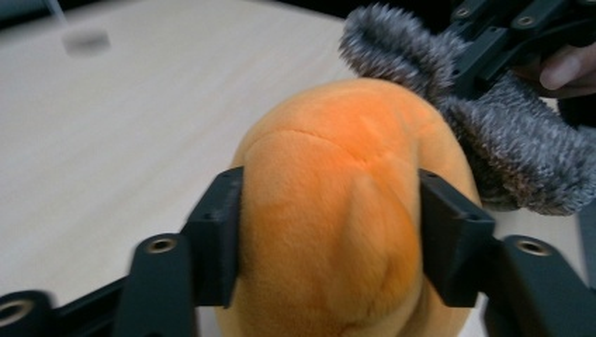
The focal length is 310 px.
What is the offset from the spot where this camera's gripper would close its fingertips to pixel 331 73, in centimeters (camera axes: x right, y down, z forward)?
(2.7, -11.4, 22.9)

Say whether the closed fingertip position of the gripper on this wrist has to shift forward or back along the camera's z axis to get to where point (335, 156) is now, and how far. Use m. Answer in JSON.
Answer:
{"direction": "back", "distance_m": 0.031}

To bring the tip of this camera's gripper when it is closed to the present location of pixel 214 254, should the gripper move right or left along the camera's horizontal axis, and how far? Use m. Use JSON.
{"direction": "left", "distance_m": 0.029}

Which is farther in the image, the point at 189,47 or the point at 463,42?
the point at 189,47

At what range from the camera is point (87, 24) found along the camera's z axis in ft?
1.284

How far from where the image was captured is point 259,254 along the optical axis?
0.081 meters

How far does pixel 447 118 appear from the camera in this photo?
0.132 metres

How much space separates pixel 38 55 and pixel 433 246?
429 mm

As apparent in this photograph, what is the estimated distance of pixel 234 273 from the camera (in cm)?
8.0

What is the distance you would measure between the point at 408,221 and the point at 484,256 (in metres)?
0.018

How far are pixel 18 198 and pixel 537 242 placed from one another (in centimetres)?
27.6

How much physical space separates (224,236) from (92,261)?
6.00 inches

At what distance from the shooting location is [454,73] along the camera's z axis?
0.418ft

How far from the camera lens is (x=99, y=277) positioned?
170 millimetres

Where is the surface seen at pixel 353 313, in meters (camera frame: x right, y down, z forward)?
(0.014, 0.036, 0.076)

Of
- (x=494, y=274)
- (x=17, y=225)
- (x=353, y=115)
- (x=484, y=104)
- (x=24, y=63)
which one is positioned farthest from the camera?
(x=24, y=63)

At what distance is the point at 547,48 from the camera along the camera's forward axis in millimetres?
141

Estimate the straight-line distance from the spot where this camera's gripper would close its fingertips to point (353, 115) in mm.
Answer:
34

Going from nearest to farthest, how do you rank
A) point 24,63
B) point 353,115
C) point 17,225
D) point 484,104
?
1. point 353,115
2. point 484,104
3. point 17,225
4. point 24,63

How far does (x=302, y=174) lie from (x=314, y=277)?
0.087 feet

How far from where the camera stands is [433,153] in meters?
0.097

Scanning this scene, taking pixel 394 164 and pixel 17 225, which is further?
pixel 17 225

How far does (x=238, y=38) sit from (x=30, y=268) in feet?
1.048

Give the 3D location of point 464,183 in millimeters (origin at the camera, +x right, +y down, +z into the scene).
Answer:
(56, 5, 102)

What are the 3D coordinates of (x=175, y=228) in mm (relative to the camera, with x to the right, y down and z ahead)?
(-79, 38, 195)

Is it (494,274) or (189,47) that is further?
(189,47)

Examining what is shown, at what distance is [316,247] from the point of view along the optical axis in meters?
0.078
